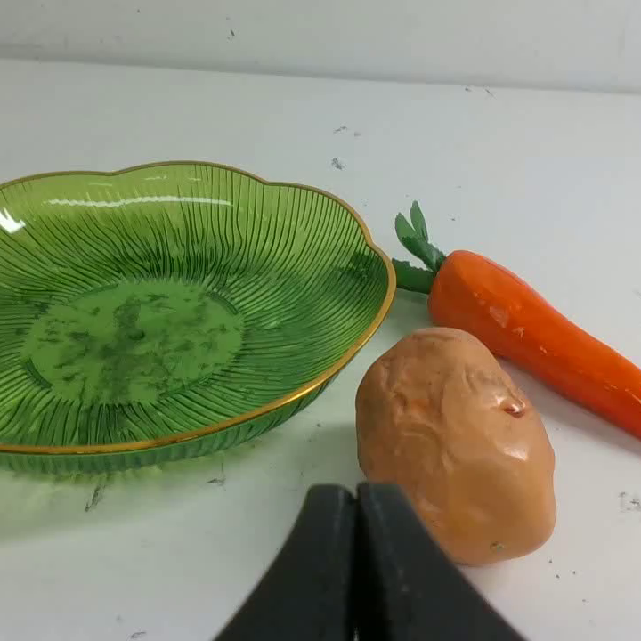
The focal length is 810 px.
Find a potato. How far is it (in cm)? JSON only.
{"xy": [448, 421], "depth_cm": 27.6}
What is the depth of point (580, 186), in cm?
57.6
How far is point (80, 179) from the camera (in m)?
0.471
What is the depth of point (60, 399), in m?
0.370
